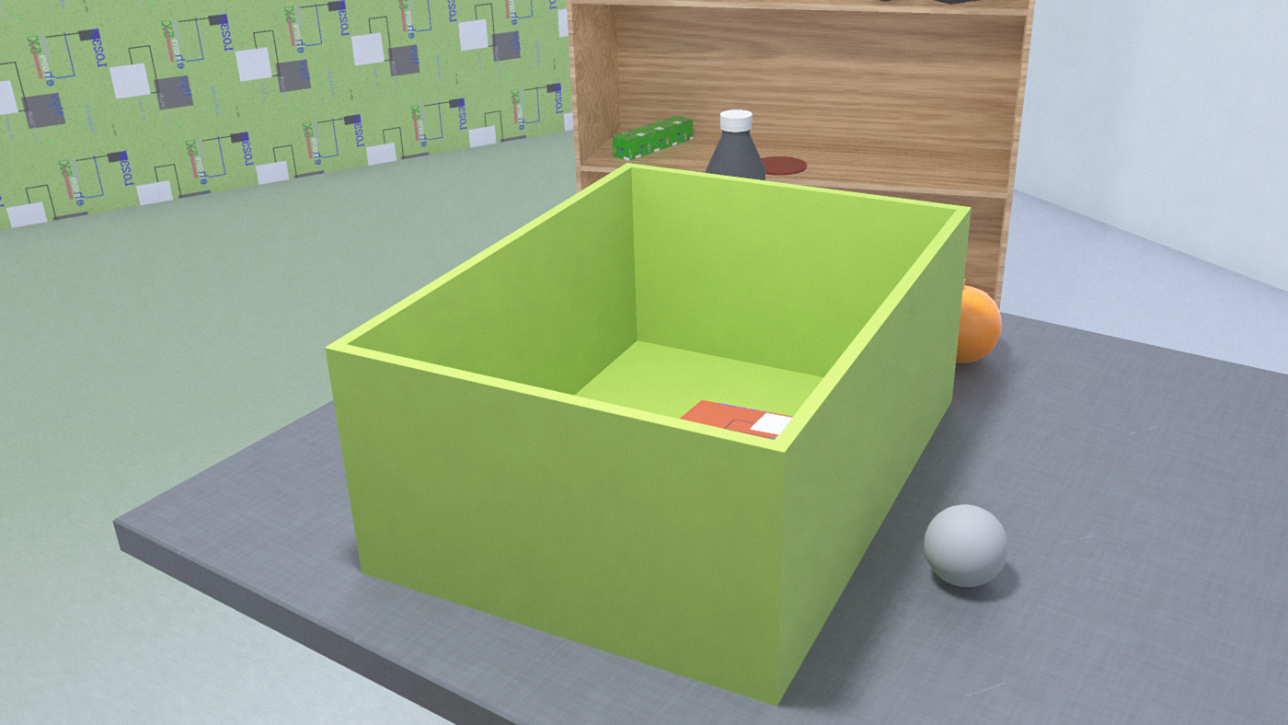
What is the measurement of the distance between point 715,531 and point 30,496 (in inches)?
88.21

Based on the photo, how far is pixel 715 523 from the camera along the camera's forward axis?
0.66m

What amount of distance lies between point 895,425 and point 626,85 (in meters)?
1.76

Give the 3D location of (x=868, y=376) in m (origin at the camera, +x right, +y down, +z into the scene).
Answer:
(0.139, 0.009, 0.744)

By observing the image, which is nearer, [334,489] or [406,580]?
[406,580]

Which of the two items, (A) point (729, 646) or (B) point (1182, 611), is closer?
(A) point (729, 646)

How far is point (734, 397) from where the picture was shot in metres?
1.02

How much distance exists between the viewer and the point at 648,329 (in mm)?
1111

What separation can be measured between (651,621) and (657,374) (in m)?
0.38

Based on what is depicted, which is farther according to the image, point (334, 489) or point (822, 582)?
point (334, 489)

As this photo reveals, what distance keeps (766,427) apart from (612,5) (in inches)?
67.41

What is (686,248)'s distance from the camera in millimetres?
1055

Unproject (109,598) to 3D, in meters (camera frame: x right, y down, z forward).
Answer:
(-0.959, 0.423, 2.166)

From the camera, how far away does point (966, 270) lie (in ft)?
8.00

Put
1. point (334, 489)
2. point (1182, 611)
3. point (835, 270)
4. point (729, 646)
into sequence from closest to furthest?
point (729, 646) < point (1182, 611) < point (334, 489) < point (835, 270)

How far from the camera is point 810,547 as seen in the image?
695 mm

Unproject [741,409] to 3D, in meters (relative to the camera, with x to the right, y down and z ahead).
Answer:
(0.071, 0.034, 0.878)

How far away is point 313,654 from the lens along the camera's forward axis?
2015 millimetres

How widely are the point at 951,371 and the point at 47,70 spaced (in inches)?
143.95

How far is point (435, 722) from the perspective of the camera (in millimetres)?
1865

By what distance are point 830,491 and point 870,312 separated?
32.0cm

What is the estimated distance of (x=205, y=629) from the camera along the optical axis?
2081 mm

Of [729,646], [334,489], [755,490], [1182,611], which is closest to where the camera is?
[755,490]
